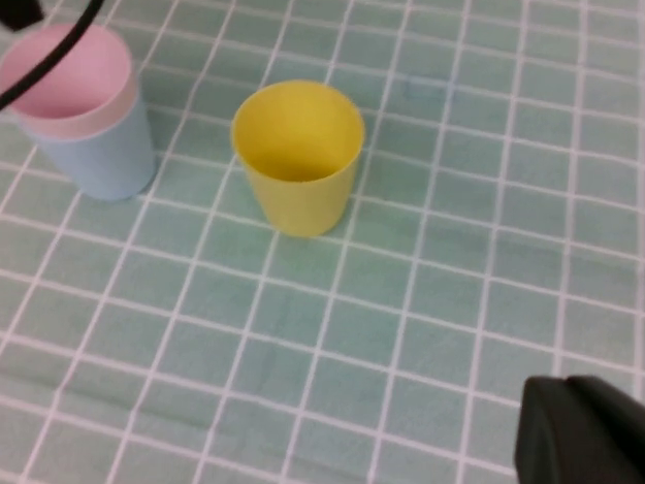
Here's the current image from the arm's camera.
[request] Report the depth value at the point at (460, 404). In centimeters, please.
[reply] Roughly 38.2 centimetres
[request] Give the depth of the point at (297, 381) relative to the camera. In centimeters, please.
[reply] Roughly 38.5 centimetres
[request] how far away is the point at (222, 52) from the camera in this shot
In centimeters, please.
[reply] Roughly 51.5 centimetres
[request] Out of the point at (219, 61) and the point at (534, 424), which one is the farther away?
[reply] The point at (219, 61)
[request] Please report the distance between the lens and the point at (125, 380). In centimeters, please.
[reply] Roughly 38.3 centimetres
[request] Estimate the distance between the camera and the point at (611, 111). In centimeters, please.
[reply] Roughly 49.5 centimetres
